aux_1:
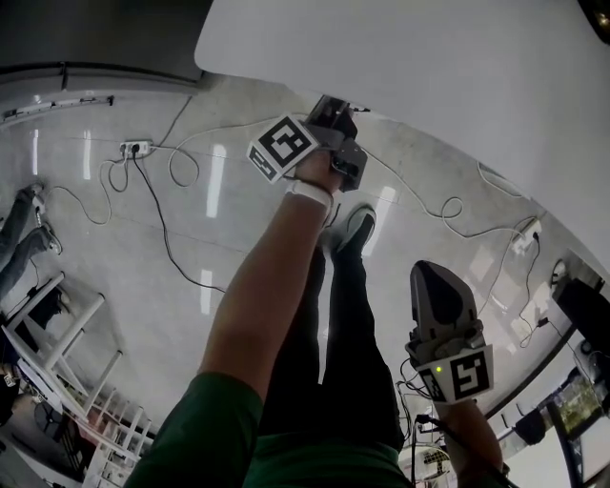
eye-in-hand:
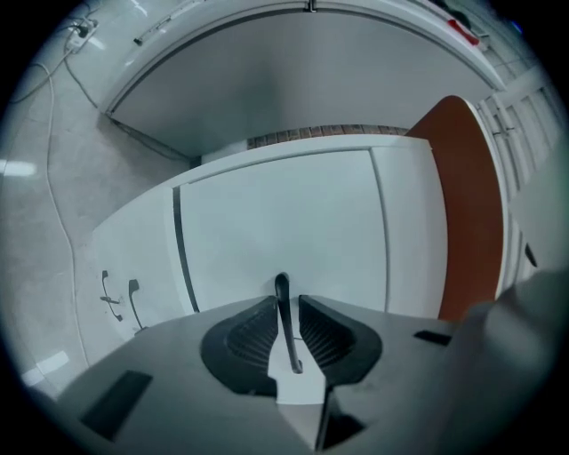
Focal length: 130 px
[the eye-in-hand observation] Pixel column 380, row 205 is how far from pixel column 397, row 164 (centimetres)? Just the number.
4.2
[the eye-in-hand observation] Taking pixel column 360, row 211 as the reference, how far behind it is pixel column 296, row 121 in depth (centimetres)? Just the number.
39.2
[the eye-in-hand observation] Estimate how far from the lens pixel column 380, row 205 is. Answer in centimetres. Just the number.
11.3
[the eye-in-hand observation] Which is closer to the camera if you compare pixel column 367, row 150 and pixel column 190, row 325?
pixel column 190, row 325
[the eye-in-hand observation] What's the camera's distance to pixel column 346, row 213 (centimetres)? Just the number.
11.5
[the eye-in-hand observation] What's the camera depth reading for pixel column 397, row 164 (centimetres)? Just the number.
9.5
